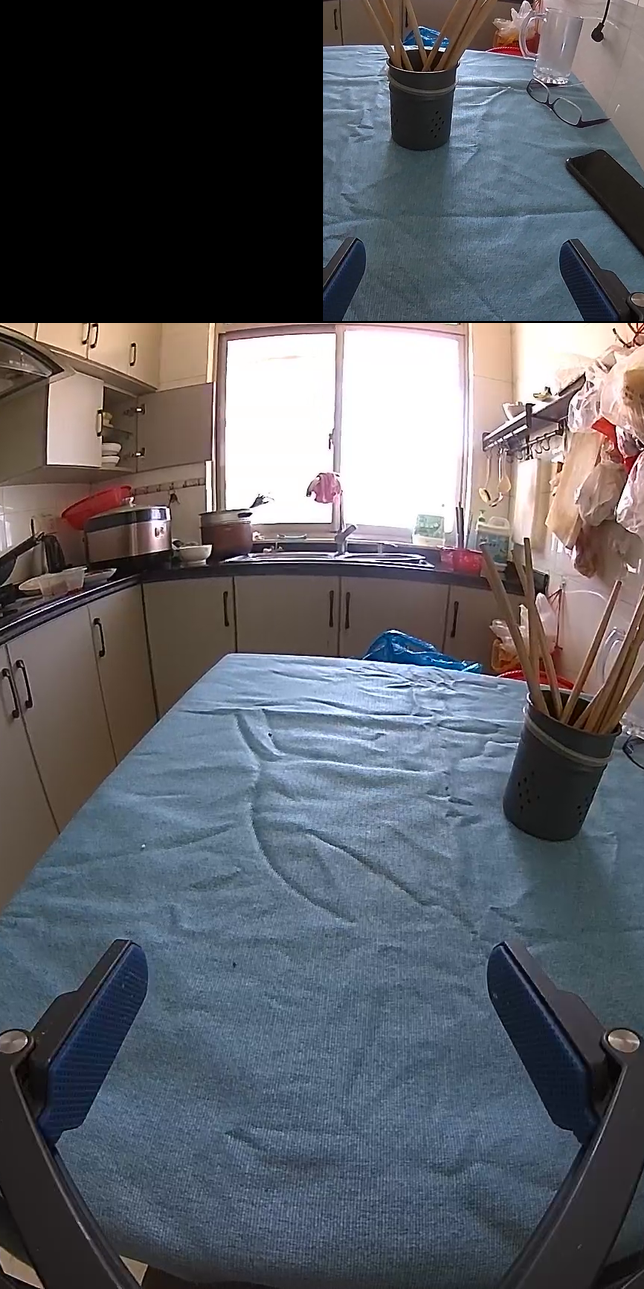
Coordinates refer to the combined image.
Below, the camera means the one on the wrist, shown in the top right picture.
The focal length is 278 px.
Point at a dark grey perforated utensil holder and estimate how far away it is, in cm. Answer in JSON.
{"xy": [422, 104], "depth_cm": 28.5}
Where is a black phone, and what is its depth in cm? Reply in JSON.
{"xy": [623, 201], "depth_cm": 27.9}
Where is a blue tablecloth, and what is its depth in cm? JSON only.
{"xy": [422, 214], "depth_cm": 25.5}
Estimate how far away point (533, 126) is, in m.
0.395
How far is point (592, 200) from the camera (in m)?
0.288
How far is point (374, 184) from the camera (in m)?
0.278
